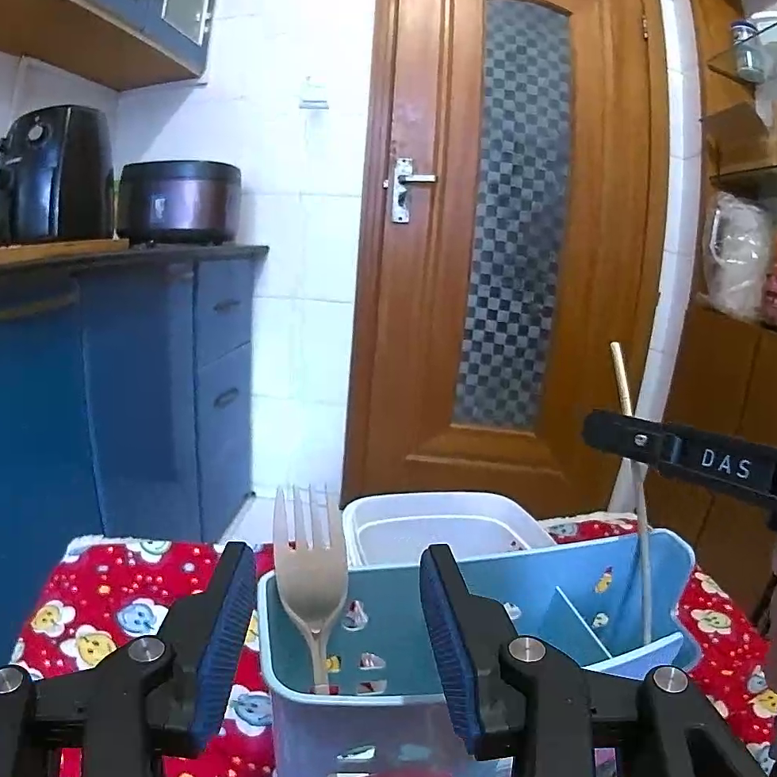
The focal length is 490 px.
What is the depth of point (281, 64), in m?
1.090
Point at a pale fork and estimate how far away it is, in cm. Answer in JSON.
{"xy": [314, 571], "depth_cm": 16.6}
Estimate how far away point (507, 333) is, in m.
1.275
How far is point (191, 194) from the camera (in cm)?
98.9
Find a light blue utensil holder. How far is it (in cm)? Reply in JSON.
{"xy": [372, 767], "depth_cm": 13.1}
